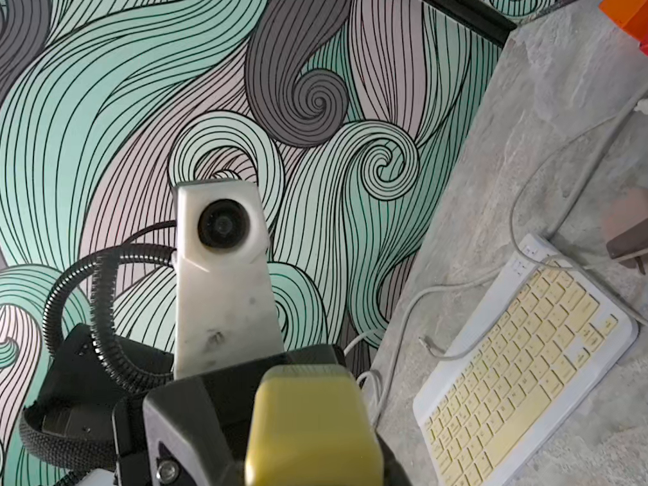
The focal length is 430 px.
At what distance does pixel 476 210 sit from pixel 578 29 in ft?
0.732

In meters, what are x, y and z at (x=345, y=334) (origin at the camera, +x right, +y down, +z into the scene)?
(0.038, 0.147, 0.757)

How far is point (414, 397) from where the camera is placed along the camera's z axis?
555 mm

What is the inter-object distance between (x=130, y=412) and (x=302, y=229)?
554mm

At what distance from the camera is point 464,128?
0.743 meters

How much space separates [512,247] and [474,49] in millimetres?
394

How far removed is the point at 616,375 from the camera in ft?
1.082

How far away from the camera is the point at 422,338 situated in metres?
0.582

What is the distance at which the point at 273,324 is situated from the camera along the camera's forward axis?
20.2 cm

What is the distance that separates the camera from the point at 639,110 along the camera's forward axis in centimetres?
38.3

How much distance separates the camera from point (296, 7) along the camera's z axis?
25.99 inches

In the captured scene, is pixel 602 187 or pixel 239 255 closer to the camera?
pixel 239 255

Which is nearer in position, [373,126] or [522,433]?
[522,433]

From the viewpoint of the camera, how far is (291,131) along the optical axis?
68.8 cm

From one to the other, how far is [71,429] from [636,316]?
14.88 inches

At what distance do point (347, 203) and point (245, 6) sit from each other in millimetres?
324

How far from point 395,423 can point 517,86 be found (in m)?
0.449

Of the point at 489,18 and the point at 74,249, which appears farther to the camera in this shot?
the point at 489,18

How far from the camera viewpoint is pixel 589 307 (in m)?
0.365

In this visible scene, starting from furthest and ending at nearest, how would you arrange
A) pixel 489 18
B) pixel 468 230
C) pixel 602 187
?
1. pixel 489 18
2. pixel 468 230
3. pixel 602 187

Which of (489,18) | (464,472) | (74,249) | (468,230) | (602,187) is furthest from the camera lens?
(489,18)

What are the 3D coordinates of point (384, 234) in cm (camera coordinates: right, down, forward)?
(10.3, -1.4, 74.6)

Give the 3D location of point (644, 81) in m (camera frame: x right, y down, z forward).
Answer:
(0.282, -0.133, 0.391)
